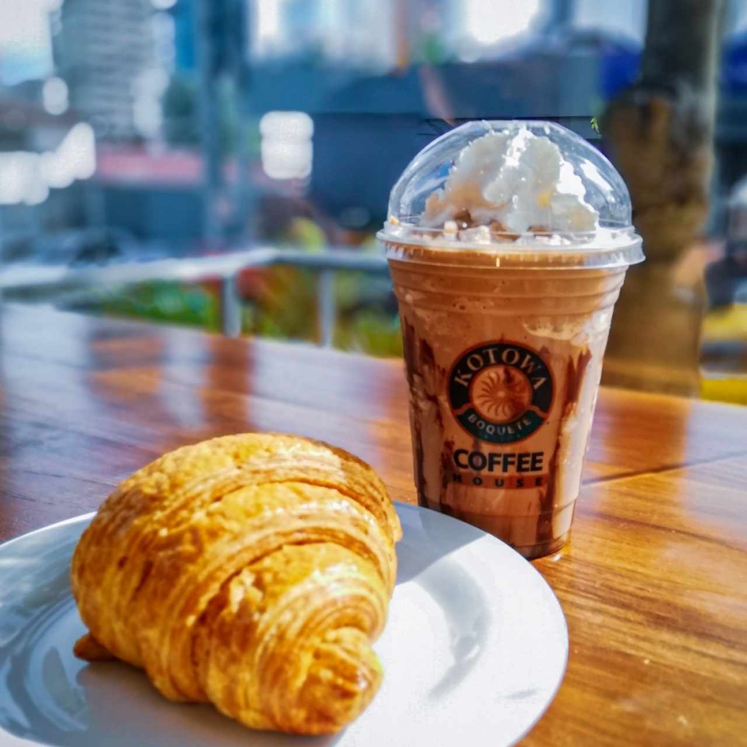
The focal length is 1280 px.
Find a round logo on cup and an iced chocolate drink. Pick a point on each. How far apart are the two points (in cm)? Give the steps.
Round logo on cup: pixel (501, 391), depth: about 47.1 cm
Iced chocolate drink: pixel (507, 319), depth: about 46.5 cm
Difference in the image plane: about 2.6 cm
Depth difference = 47.1 - 46.5 = 0.6 cm
Straight-line distance = sqrt(difference in the image plane^2 + depth difference^2) = sqrt(2.6^2 + 0.6^2) = 2.7 cm
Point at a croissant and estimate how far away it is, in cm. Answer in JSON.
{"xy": [245, 579], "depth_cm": 38.1}
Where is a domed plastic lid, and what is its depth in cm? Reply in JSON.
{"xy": [512, 199], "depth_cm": 47.6}
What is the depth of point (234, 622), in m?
0.373
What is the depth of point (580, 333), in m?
0.475
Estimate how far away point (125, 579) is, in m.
0.390
